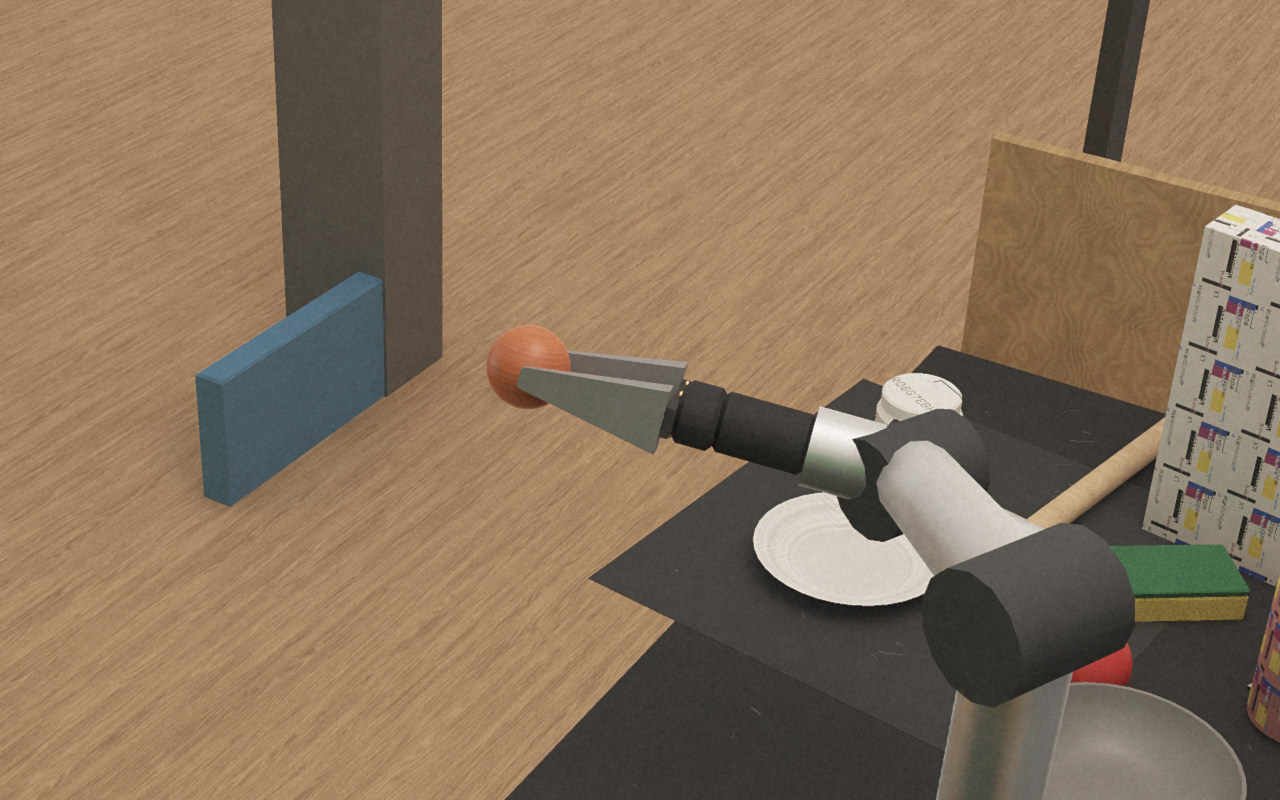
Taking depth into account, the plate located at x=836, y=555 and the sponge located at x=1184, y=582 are 0.28 meters apart.
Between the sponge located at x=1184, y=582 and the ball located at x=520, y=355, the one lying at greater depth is the sponge.
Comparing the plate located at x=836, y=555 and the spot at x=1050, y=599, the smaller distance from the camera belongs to the spot at x=1050, y=599.
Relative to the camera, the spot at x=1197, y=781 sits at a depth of 1.48 meters.
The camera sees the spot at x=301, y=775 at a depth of 2.71 meters.
